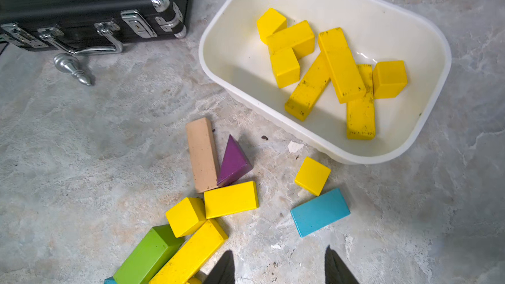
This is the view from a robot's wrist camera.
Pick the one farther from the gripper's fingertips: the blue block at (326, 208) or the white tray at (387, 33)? The white tray
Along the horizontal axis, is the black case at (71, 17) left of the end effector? Yes
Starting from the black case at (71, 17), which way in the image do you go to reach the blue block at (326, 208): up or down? Down
